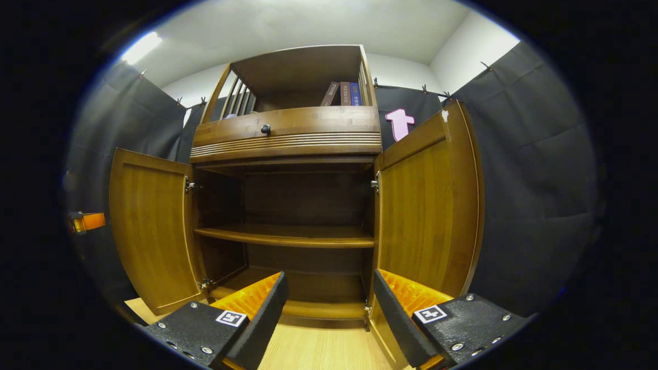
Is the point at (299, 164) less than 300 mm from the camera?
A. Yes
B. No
B
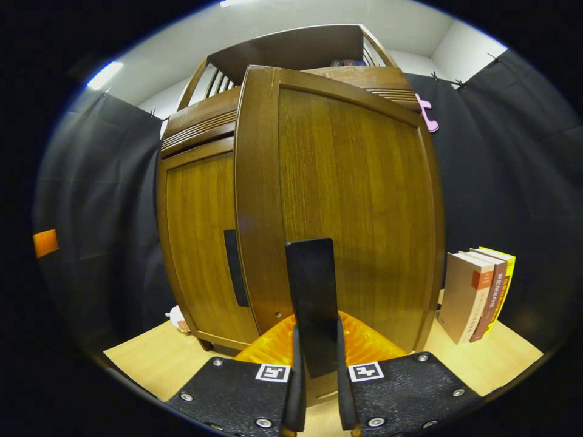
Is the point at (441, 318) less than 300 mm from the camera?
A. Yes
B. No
B
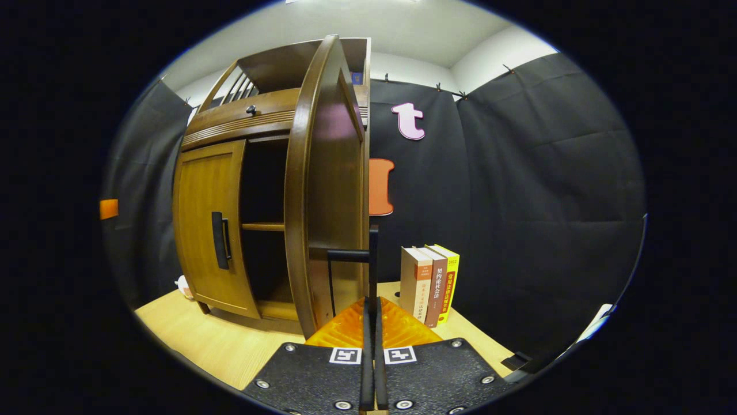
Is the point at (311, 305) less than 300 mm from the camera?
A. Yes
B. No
A
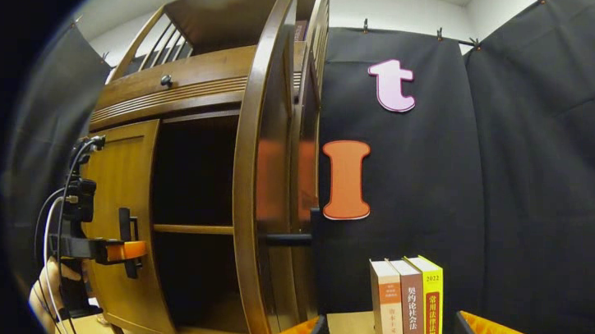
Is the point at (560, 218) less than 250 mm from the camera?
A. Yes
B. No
B
